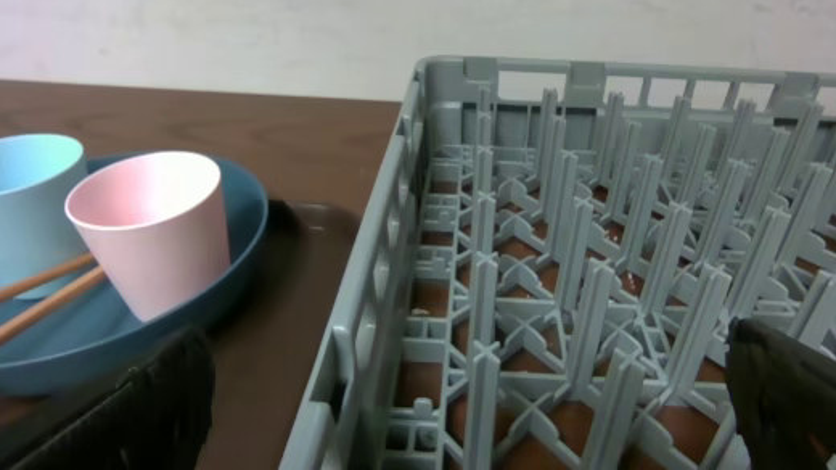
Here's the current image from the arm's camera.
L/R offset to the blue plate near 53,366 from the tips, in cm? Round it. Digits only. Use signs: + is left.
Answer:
18
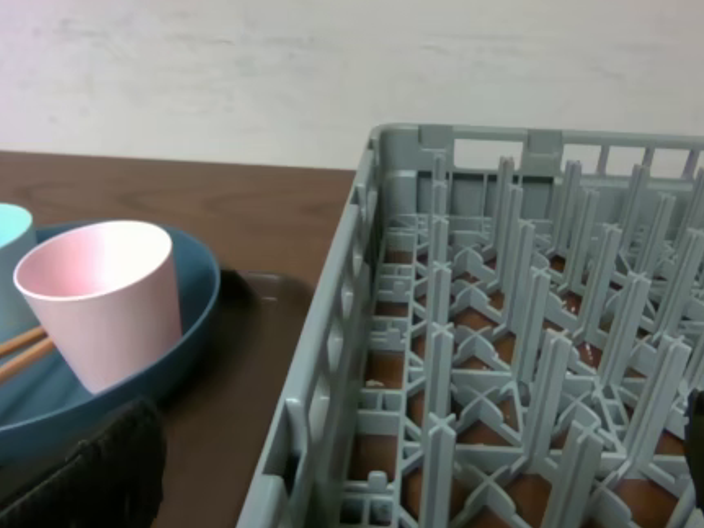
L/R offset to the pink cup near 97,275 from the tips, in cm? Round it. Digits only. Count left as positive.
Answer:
19
